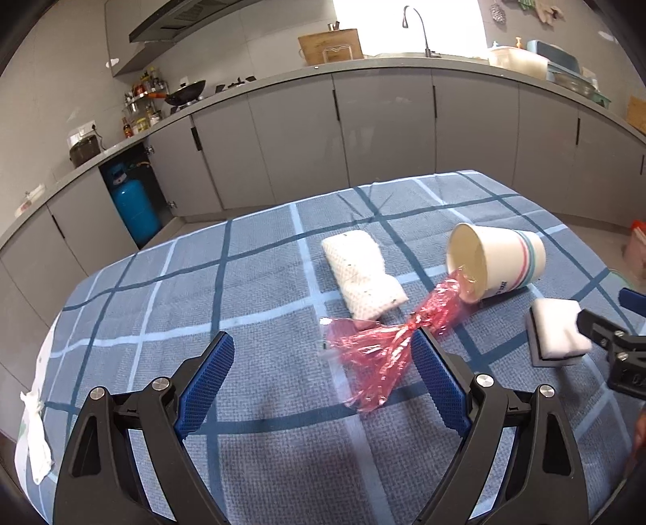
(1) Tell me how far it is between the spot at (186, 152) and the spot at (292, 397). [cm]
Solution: About 153.4 centimetres
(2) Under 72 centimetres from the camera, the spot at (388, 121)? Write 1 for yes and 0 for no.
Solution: 0
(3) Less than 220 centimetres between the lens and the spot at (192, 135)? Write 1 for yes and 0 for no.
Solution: 1
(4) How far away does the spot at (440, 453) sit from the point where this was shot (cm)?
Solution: About 10.8 centimetres
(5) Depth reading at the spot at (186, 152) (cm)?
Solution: About 123.4 centimetres
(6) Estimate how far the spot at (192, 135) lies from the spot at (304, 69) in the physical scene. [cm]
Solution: About 74.0 centimetres
